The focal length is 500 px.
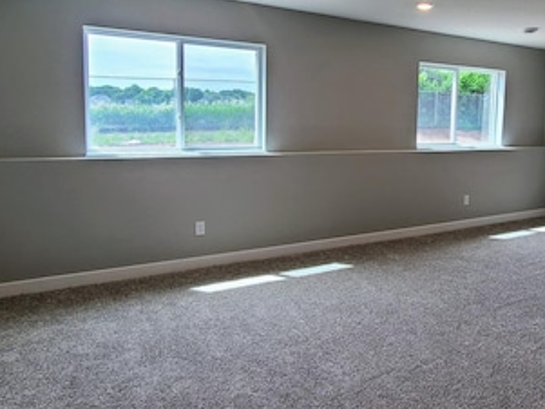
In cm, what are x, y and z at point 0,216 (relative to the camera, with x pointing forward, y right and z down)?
(402, -179, 5)

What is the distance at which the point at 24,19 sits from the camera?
12.9ft

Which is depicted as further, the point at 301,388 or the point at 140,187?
the point at 140,187

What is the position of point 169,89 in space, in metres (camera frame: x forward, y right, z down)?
(4.46, -0.81, -1.00)

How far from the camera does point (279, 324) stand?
3.36m

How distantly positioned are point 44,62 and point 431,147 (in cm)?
387

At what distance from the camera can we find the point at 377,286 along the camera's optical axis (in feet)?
12.9

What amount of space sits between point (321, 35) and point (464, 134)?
7.95 feet

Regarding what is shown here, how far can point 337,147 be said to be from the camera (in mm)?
5067

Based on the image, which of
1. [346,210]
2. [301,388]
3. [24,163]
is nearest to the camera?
[301,388]

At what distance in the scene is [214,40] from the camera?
4.40 metres

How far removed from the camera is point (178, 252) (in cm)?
452

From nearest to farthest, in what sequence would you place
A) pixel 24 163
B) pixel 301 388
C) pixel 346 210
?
pixel 301 388 → pixel 24 163 → pixel 346 210

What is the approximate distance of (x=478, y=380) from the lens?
2511mm

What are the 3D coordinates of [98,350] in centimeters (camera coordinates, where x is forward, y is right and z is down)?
(322, -91, 80)

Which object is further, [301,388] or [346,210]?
[346,210]

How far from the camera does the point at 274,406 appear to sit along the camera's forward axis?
8.18 ft

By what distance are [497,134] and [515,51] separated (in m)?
1.11

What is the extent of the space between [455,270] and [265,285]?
1648 mm

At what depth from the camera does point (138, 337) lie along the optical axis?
10.9ft

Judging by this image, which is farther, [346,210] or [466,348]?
[346,210]

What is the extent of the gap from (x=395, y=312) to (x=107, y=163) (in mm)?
2449

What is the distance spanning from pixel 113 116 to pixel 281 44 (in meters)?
1.55
